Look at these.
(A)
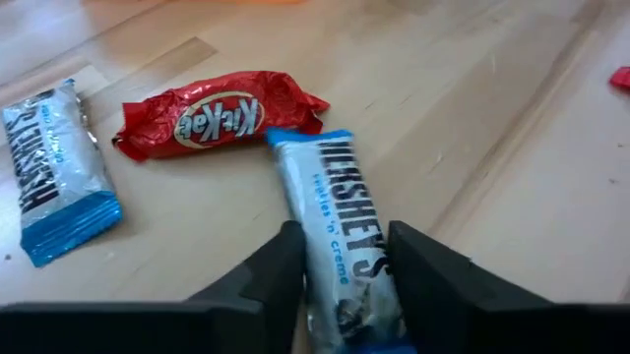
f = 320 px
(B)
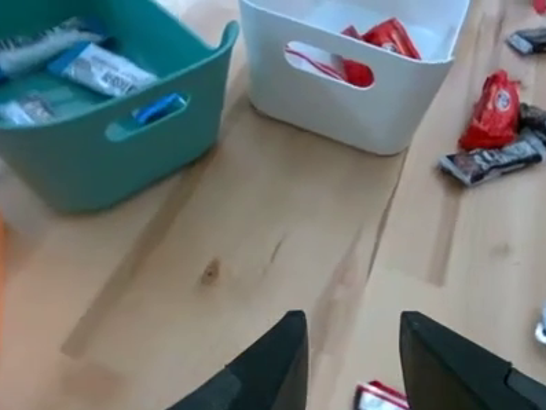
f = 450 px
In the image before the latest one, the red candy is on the left.
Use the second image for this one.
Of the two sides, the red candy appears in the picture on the right.
